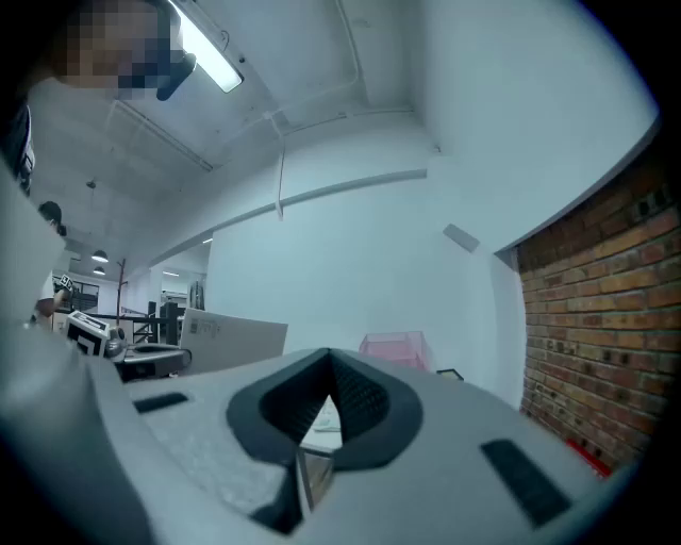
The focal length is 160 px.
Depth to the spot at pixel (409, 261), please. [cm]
94.1 centimeters, roughly.
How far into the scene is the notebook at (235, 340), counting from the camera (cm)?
That's 24.1 centimeters.
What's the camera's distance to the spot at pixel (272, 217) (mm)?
The depth is 1319 millimeters.
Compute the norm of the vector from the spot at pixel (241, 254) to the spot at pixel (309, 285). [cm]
Best guess: 78.2 centimeters.
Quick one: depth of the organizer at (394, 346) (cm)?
I'd say 82.9 centimeters.
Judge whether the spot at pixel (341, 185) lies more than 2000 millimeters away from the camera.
No
